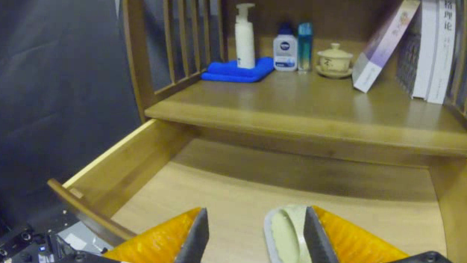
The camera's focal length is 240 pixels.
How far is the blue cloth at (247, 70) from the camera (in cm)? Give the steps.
Actual size ~ 16.7 cm
Edges: (201, 75), (273, 68)
Size in the image = sqrt((273 - 201)**2 + (75 - 68)**2) = 72 px
Depth = focal length * actual size / size in the image = 240 * 16.7 / 72 = 55.7 cm
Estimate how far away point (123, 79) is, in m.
1.077
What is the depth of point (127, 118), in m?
1.160
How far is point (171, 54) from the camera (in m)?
0.432
